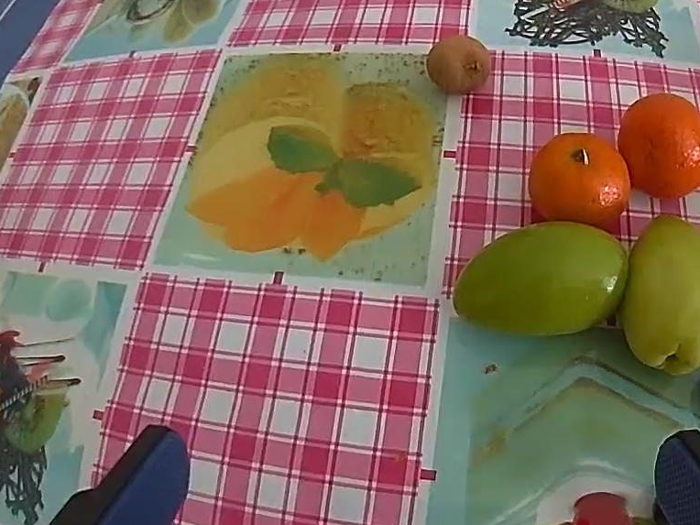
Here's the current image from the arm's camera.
Query: Is the small brown fruit at [461, 64] too wide to go between the gripper's fingers at their full opening of 0.049 metres?
a) Yes b) No
Result: b)
Query: which way must the small brown fruit at [461, 64] travel sideways to end up centred in the photo?
a) right b) left
Result: b)
